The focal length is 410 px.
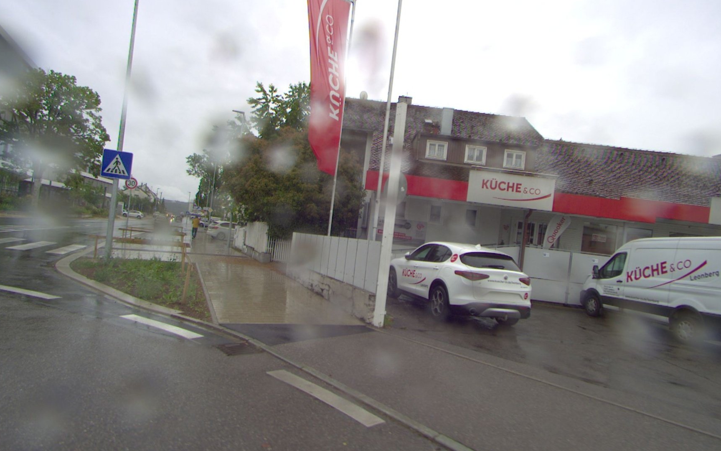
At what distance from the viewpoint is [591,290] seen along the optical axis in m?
12.7

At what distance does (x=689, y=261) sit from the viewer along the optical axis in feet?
31.4

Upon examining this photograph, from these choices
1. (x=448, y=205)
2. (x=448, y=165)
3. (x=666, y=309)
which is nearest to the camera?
(x=666, y=309)

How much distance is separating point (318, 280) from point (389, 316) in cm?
253

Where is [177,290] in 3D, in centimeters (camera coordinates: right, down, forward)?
(-377, 130, 842)

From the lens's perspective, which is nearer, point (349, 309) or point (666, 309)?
point (349, 309)

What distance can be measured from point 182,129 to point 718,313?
13888mm

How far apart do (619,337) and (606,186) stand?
397 inches

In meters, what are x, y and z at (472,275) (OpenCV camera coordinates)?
(2.20, 0.94, 8.08)

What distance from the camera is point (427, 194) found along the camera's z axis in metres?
13.6

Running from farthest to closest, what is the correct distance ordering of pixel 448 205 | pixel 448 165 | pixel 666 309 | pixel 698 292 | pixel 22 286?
pixel 448 165
pixel 448 205
pixel 666 309
pixel 698 292
pixel 22 286

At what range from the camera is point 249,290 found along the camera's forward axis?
9.64 metres

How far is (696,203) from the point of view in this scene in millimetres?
16869

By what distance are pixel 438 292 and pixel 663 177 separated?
16.9 metres

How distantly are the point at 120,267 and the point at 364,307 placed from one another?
7509 millimetres

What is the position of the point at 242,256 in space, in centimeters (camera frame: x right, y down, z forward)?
(-560, 142, 1937)

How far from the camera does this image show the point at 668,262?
10.1 m

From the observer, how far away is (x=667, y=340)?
9.89 meters

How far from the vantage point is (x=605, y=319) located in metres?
12.3

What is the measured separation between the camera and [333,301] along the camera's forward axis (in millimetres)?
8950

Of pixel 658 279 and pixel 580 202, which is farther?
pixel 580 202

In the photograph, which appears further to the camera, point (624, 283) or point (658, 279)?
point (624, 283)

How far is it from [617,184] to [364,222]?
1150 cm
